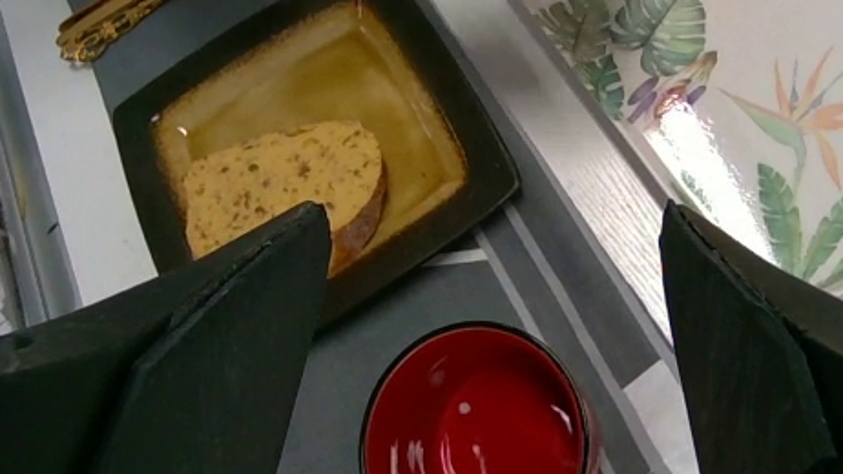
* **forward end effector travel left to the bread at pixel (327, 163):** 15.4 cm
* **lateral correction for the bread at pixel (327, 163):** left
